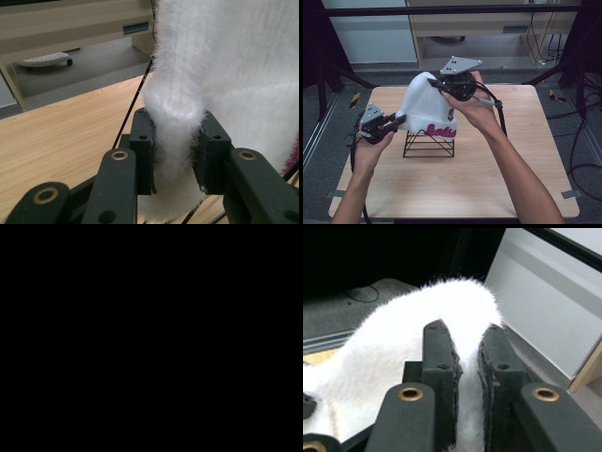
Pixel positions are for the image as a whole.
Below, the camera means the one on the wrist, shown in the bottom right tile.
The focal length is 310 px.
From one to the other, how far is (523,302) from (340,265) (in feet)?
3.16

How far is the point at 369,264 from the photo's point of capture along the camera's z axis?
160.7 cm

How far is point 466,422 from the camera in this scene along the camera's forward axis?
0.09 m

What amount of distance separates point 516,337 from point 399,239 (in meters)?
0.82

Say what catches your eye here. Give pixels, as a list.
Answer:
- white crown (397, 340)

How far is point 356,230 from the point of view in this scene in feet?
4.67

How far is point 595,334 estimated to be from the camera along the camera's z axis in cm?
137.6

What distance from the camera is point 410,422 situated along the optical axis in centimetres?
6.1

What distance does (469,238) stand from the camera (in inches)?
55.99

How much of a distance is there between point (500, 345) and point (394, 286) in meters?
1.90

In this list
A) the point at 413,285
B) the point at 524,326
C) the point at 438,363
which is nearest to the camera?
the point at 438,363

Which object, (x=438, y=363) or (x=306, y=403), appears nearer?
(x=438, y=363)

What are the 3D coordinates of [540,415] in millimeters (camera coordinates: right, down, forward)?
(18, 15, 65)

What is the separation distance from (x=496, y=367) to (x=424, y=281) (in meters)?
1.84

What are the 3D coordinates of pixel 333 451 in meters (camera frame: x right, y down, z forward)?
(-0.022, 0.020, 0.055)

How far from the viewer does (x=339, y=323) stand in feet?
5.08

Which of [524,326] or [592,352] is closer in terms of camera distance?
[592,352]

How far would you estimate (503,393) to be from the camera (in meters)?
0.08
